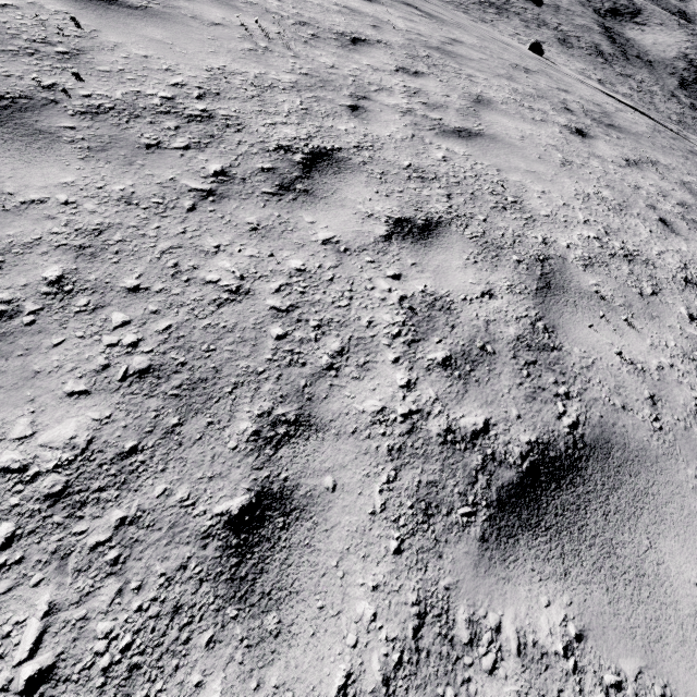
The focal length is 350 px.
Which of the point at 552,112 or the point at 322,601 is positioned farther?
the point at 552,112

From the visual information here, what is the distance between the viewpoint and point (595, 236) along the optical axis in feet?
11.4

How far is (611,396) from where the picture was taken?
7.19 feet

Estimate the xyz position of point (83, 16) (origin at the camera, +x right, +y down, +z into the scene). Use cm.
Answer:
(-251, -314, 329)

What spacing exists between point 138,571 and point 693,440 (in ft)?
9.85

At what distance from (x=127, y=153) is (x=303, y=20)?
476 cm

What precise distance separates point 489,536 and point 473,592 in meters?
0.24

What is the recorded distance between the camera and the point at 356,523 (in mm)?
1416

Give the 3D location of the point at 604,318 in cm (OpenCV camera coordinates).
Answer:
(196, -23, 267)

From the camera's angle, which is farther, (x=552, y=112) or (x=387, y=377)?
(x=552, y=112)

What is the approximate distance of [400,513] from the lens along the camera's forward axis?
1479mm

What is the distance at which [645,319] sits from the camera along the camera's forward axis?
9.27 feet

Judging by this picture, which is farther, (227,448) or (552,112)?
(552,112)

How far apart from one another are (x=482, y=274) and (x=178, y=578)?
252 cm

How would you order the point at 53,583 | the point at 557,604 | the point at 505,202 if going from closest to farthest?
the point at 53,583 → the point at 557,604 → the point at 505,202

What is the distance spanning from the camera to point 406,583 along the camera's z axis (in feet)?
4.38

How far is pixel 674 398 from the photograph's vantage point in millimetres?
2344

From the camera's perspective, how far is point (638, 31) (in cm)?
6216

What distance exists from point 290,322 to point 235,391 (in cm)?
50

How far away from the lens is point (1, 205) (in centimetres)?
187

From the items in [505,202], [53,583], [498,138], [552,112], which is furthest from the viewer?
[552,112]

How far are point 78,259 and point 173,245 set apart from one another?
459mm

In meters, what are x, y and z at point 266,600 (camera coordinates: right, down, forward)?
(-0.28, 0.87, 1.21)
